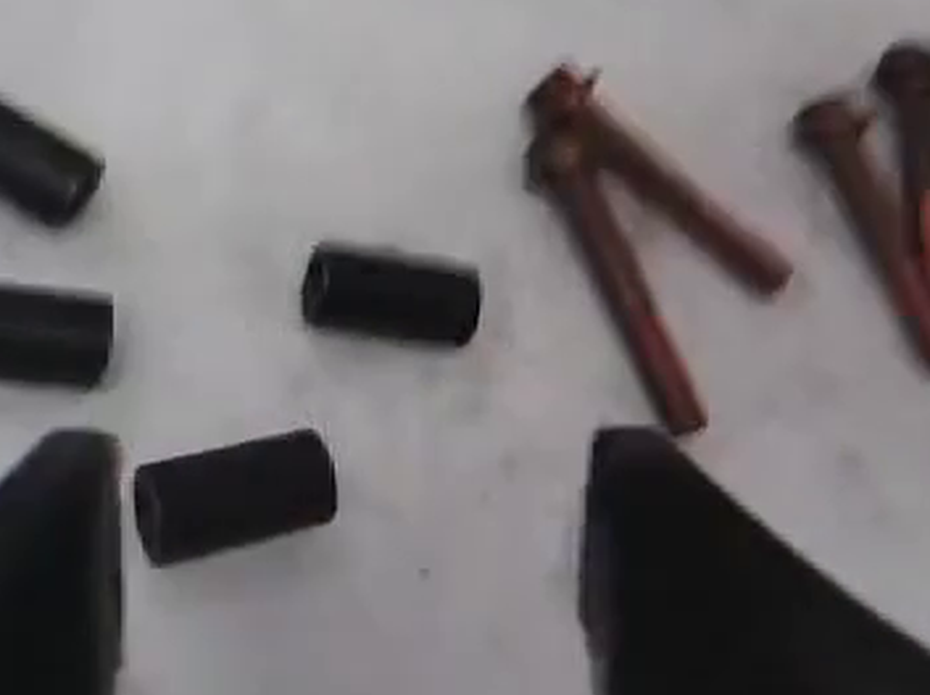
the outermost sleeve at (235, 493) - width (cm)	2
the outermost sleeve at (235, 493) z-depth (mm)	226
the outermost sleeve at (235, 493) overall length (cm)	4
